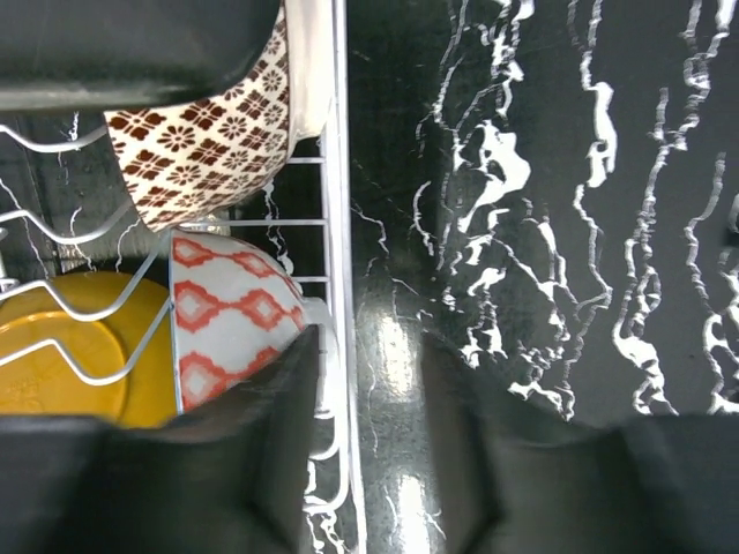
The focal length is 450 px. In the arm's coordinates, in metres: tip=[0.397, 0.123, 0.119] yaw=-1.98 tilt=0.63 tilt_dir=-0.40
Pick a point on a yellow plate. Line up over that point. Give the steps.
Yellow plate: at (39, 383)
Where the gripper would land: (373, 270)
Gap right in the image ≈ -0.140 m
Gap up in the image ≈ -0.030 m
Image right, in the arm's axes = (cos(yaw), sin(yaw)) = (cos(-1.98), sin(-1.98)) = (-0.398, -0.917)
Image up, in the arm's axes = (-sin(yaw), cos(yaw)) = (0.917, -0.398)
Move = gap right · image right + gap up · image up = -0.140 · (-0.398, -0.917) + (-0.030) · (0.917, -0.398) = (0.028, 0.140) m
Target = tip + move = (0.397, 0.123) + (0.028, 0.140) = (0.425, 0.263) m
Length of the move = √(0.028² + 0.140²) = 0.143 m
Lined up to begin with (within 0.02 m)? 0.143 ≥ 0.02, so no
